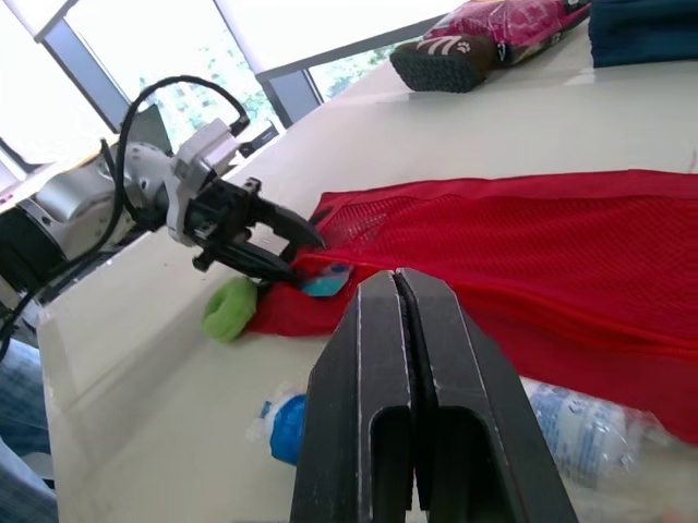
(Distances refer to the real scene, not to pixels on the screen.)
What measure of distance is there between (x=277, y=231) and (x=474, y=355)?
334 millimetres

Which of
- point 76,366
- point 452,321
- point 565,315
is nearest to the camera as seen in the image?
point 452,321

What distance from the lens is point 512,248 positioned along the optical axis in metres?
0.279

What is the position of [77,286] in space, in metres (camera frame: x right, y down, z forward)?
(-0.429, 0.038, 0.658)

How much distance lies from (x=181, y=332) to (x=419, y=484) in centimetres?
38.3

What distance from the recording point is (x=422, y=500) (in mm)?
64

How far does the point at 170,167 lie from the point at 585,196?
301 millimetres

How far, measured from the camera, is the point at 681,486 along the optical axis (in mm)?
152

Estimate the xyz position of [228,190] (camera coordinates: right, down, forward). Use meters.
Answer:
(-0.100, -0.059, 0.347)

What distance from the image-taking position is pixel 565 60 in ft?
1.604

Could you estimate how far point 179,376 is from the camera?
35.4 centimetres

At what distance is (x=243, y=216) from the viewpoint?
14.38 inches

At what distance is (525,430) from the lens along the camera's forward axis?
2.27 inches

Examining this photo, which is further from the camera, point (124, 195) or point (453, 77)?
point (453, 77)

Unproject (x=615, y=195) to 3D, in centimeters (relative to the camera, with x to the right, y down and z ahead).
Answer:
(17.1, -4.3, 27.0)

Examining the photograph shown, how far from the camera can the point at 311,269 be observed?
36.0 cm

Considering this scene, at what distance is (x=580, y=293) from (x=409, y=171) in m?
0.256

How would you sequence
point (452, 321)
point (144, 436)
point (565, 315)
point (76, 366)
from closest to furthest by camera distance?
point (452, 321) < point (565, 315) < point (144, 436) < point (76, 366)

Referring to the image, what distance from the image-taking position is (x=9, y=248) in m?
0.295

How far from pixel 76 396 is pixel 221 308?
187mm

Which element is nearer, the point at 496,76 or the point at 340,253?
the point at 340,253

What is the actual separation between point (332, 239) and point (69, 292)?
0.509 meters
